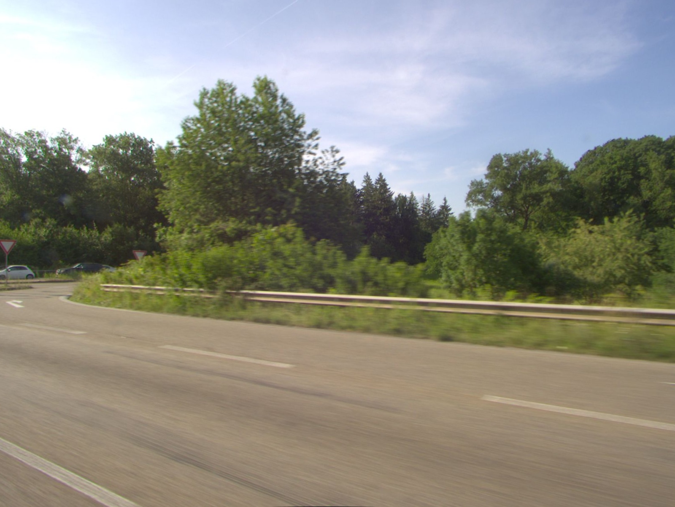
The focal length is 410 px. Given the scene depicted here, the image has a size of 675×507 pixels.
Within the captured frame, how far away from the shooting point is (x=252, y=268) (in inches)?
599

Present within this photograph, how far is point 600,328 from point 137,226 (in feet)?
257

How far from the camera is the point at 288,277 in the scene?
13780mm

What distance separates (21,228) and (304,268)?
62.3 metres

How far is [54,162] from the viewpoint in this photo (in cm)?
6702

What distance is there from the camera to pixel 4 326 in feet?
33.1

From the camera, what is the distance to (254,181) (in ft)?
65.3

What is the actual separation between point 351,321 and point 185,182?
12.8m

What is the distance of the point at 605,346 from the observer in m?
7.44

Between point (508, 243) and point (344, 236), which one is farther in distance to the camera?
point (508, 243)

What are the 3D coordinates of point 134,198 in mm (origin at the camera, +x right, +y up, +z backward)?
(-36724, 9462, -73610)

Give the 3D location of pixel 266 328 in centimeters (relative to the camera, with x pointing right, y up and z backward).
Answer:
(-183, -184, -1053)

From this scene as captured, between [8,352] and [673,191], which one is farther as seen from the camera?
[673,191]

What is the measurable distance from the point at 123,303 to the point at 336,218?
11.7 metres

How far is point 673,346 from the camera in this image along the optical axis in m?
7.15

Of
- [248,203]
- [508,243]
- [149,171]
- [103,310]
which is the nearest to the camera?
[103,310]

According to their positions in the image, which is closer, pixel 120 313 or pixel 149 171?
pixel 120 313

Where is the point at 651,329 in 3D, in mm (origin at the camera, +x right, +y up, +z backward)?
(5822, -1366, -7902)

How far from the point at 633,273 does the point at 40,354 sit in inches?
1884

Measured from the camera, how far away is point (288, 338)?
8999mm

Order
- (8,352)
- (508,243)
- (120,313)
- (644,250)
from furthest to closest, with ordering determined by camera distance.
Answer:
(644,250) > (508,243) > (120,313) > (8,352)

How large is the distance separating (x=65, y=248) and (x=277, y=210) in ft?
161

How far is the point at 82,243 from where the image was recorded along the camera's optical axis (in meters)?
57.0
